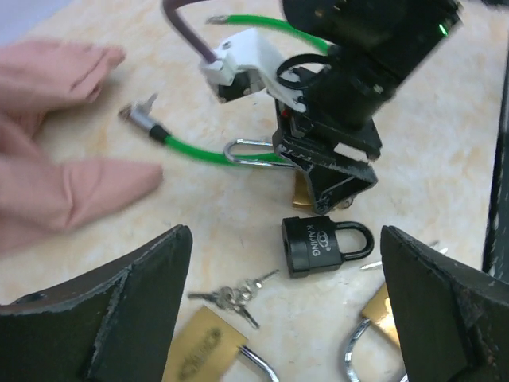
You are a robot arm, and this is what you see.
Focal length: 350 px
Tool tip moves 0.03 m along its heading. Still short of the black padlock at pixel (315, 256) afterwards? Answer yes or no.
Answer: Yes
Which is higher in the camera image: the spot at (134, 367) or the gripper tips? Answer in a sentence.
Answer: The gripper tips are higher in the camera image.
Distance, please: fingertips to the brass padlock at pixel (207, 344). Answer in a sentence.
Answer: The distance from the fingertips to the brass padlock at pixel (207, 344) is 0.181 m.
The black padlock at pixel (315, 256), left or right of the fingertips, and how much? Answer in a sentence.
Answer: The left-right offset of the black padlock at pixel (315, 256) with respect to the end effector is 0.027 m to the right.
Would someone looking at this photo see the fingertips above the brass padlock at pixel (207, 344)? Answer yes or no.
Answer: Yes.
